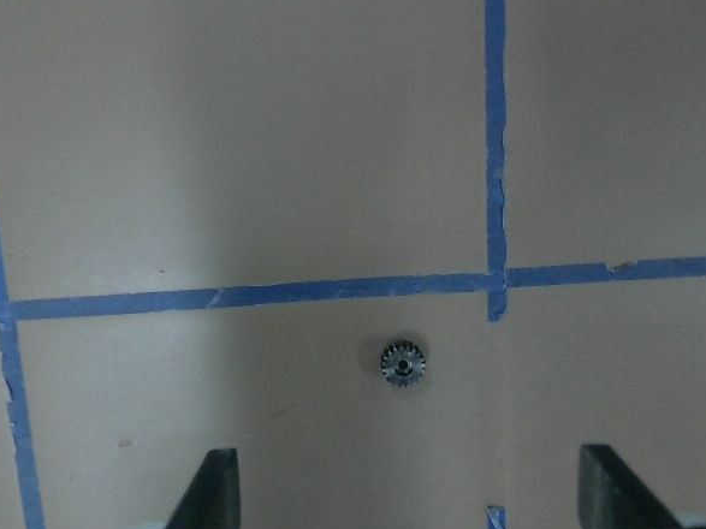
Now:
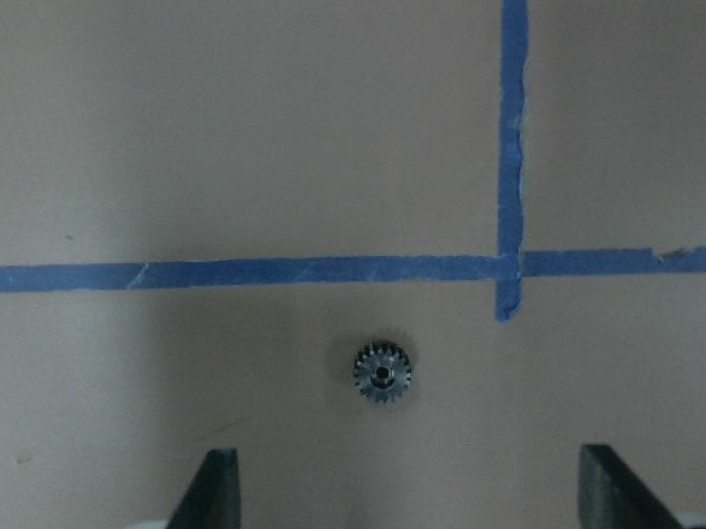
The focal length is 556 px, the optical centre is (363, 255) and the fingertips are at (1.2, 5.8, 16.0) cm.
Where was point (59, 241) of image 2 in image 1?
[154, 274]
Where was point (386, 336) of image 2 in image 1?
[405, 336]
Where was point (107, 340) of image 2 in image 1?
[191, 349]
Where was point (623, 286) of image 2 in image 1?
[585, 293]
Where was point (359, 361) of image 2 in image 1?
[385, 356]
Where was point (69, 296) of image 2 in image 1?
[161, 315]
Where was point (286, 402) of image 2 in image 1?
[329, 390]
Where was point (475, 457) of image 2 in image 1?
[477, 429]
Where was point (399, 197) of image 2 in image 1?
[411, 231]
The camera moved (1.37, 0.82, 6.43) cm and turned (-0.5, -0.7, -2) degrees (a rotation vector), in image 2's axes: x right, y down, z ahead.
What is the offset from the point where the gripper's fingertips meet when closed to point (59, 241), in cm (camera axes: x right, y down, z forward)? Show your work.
Match in image 1: (154, 274)
Lens distortion: small
Corrected for the turn = (154, 274) rotated by (0.5, 0.7, 2) degrees = (161, 262)
Parallax in x = 161 - 59 = 102 px
Pixels from centre = 161 - 363 = -202 px
Depth = (focal length × move right - pixels from centre × move ahead) / parallax = (556 × 1.37 - (-202) × 6.43) / 102 = (761.72 - (-1298.86)) / 102 = 2060.58 / 102 = 20.2 cm
Right of the camera = (x - centre x) × depth / focal length = (59 - 363) × 20.2 / 556 = -11.0 cm
Down from the camera = (y - centre y) × depth / focal length = (241 - 255) × 20.2 / 556 = -0.5 cm
From the fingertips = (right, down, depth) - fingertips = (-11.0, -0.5, 20.2) - (1.2, 5.8, 16.0) = (-12.2, -6.3, 4.2) cm
Between the fingers? no
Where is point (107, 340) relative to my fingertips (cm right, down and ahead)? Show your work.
Match in image 1: (191, 349)
Lens distortion: small
Corrected for the turn = (191, 349) rotated by (0.5, 0.7, 2) degrees = (196, 338)
Parallax in x = 196 - 107 = 89 px
Pixels from centre = 196 - 363 = -167 px
Depth = (focal length × move right - pixels from centre × move ahead) / parallax = (556 × 1.37 - (-167) × 6.43) / 89 = (761.72 - (-1073.81)) / 89 = 1835.53 / 89 = 20.6 cm
Right of the camera = (x - centre x) × depth / focal length = (107 - 363) × 20.6 / 556 = -9.5 cm
Down from the camera = (y - centre y) × depth / focal length = (340 - 255) × 20.6 / 556 = 3.1 cm
From the fingertips = (right, down, depth) - fingertips = (-9.5, 3.1, 20.6) - (1.2, 5.8, 16.0) = (-10.7, -2.7, 4.6) cm
Between the fingers? no
